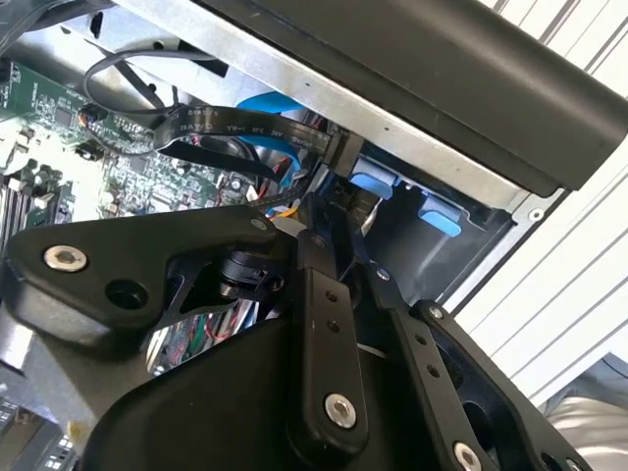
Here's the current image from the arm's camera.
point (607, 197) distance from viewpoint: 31 cm
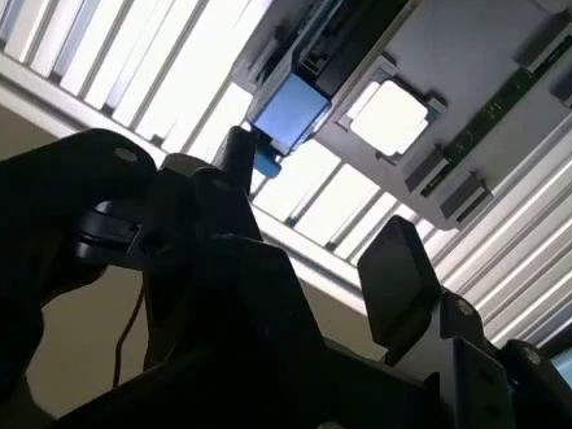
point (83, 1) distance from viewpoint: 33 cm
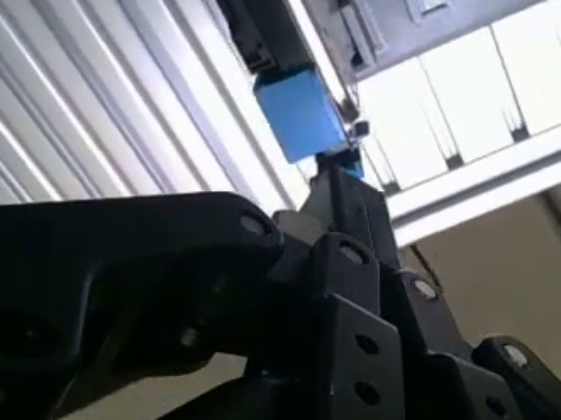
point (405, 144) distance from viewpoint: 38 cm
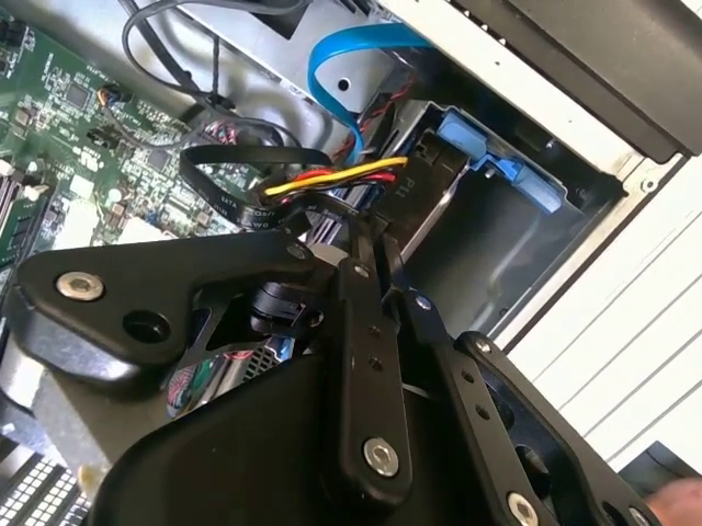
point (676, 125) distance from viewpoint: 12 cm
